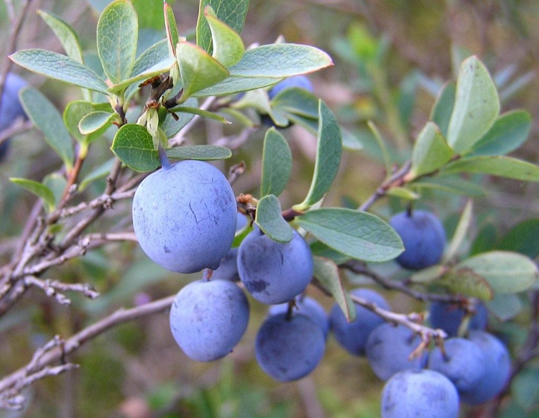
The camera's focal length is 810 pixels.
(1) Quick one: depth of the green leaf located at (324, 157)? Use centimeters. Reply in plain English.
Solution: The camera is separated from the green leaf located at (324, 157) by 8.7cm.
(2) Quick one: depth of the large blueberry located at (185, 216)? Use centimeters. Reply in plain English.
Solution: The camera is separated from the large blueberry located at (185, 216) by 7.3cm.
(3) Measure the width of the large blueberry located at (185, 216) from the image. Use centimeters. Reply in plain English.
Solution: The width of the large blueberry located at (185, 216) is 1.0cm.
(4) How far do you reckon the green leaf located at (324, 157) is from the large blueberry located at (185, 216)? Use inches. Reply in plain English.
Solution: As the crow flies, the green leaf located at (324, 157) to the large blueberry located at (185, 216) is 0.8in.
